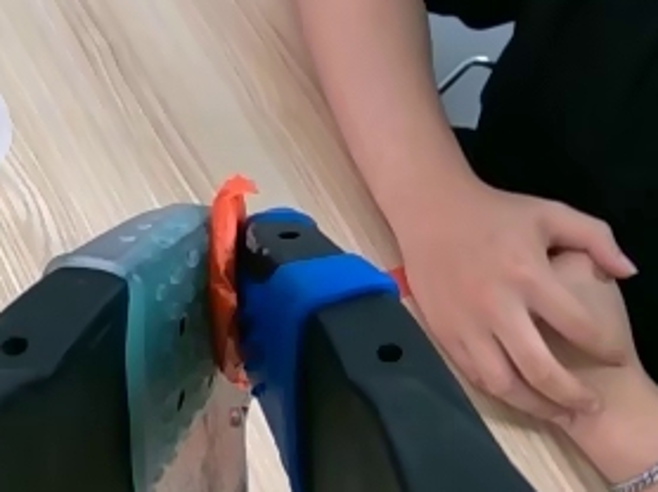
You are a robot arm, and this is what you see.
Query: Which one's further back, the spot at (507,270) or the spot at (360,337)?
Result: My answer is the spot at (507,270).
Query: Can you tell how far the spot at (84,67) is from the camera? Roughly is fine.
Result: 0.55m, roughly.
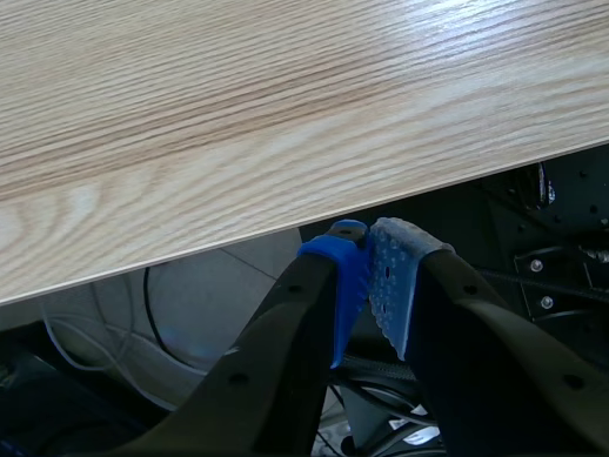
Query: Which one's further back, the spot at (319,282) or the spot at (593,28)?
Result: My answer is the spot at (593,28).
Query: Can you tell how far the spot at (356,4) is from the camera? Roughly is fine.
Result: 0.16m, roughly.
